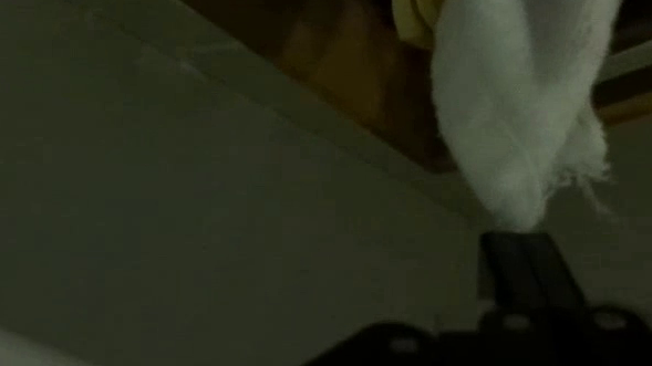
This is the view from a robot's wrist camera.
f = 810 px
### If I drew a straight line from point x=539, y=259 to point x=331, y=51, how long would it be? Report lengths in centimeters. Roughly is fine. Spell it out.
Nineteen centimetres

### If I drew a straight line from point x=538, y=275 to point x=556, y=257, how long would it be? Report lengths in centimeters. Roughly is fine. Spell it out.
One centimetre

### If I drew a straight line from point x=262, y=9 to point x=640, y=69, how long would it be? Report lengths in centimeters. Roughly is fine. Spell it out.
Fourteen centimetres

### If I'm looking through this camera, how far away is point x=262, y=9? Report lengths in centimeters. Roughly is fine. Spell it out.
Thirty-one centimetres

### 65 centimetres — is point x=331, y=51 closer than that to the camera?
Yes

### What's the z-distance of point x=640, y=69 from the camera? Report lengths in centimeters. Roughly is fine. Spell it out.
Twenty-seven centimetres

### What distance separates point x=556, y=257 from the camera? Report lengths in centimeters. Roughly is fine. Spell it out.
Fifteen centimetres

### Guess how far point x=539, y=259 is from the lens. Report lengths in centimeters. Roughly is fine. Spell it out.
Fifteen centimetres

